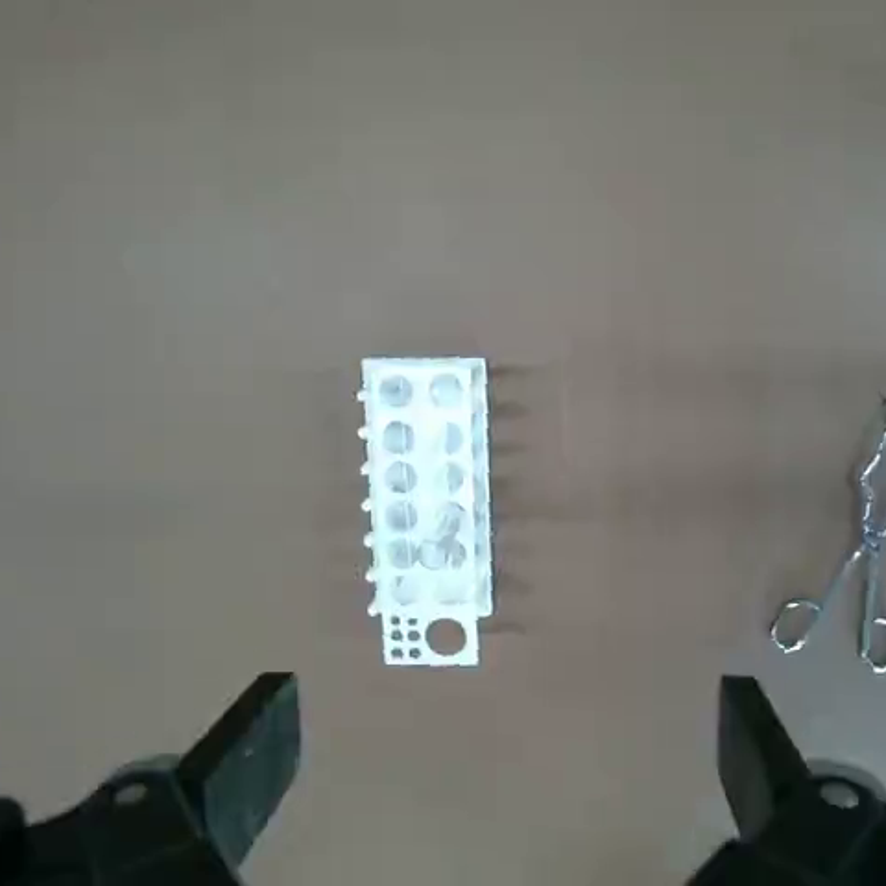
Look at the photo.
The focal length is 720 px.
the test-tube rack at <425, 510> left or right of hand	left
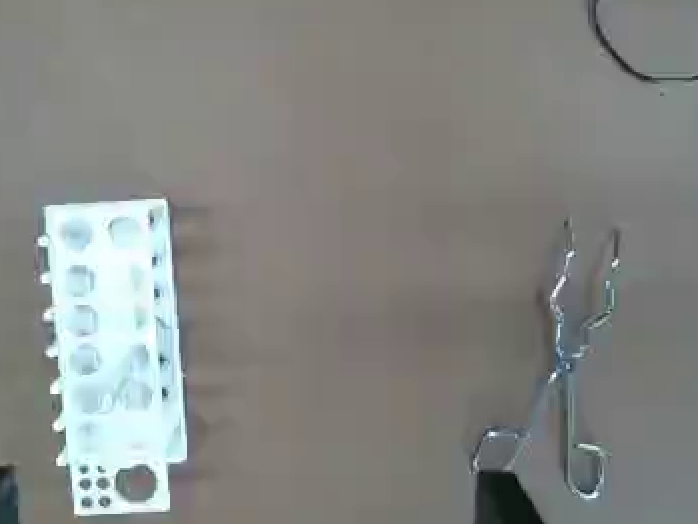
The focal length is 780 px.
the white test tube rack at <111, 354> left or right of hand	left
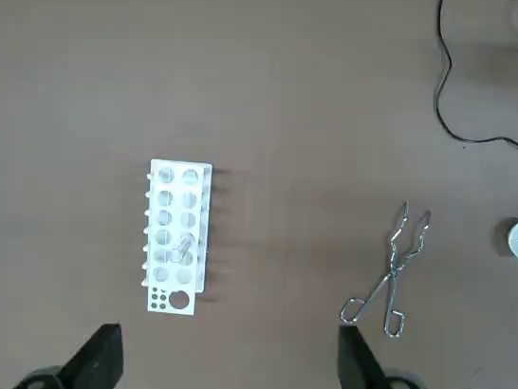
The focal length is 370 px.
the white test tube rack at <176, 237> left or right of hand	left
